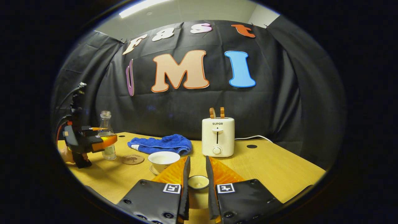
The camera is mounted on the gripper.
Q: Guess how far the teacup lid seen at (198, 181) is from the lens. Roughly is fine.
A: 0.09 m.
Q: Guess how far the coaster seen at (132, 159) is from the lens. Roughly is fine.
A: 0.28 m.
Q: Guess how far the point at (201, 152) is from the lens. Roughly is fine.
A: 0.43 m.
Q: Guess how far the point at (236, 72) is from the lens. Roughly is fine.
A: 0.52 m.
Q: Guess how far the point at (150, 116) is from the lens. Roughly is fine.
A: 0.66 m.
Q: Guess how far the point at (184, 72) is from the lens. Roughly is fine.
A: 0.57 m.
